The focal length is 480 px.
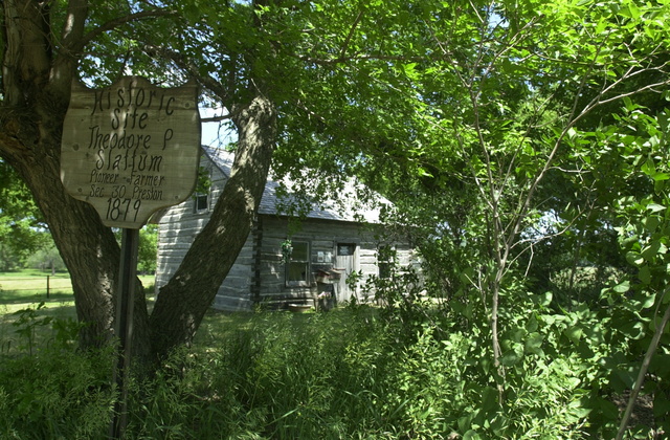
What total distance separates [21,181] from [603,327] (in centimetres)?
748

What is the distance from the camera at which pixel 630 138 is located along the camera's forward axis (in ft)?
8.02

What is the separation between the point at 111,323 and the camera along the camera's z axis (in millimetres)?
3873

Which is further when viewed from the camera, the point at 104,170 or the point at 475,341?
the point at 104,170

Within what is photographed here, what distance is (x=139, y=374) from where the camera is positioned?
12.3ft

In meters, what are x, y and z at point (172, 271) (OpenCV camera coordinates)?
(-5.26, 1.68, 15.60)

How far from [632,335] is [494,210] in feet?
2.87

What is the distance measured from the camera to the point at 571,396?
2652 mm

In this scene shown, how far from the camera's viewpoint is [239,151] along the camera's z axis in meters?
5.33

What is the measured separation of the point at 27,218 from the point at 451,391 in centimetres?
1693

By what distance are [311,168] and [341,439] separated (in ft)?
25.1

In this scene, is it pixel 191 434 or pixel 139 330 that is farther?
pixel 139 330

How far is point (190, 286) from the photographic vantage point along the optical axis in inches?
176

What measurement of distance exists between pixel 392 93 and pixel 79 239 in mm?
2917

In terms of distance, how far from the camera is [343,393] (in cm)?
349

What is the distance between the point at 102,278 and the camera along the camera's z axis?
3.86m

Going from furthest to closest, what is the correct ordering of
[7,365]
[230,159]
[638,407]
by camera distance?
1. [230,159]
2. [638,407]
3. [7,365]

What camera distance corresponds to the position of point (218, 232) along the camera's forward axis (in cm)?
468

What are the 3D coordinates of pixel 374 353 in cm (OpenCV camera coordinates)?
(31, 107, 386)

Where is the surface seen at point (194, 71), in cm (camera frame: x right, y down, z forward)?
(-172, -181, 590)

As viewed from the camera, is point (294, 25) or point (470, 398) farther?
point (294, 25)

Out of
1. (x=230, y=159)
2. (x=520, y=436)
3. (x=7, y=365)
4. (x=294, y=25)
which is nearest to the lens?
(x=520, y=436)

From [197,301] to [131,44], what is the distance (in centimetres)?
324
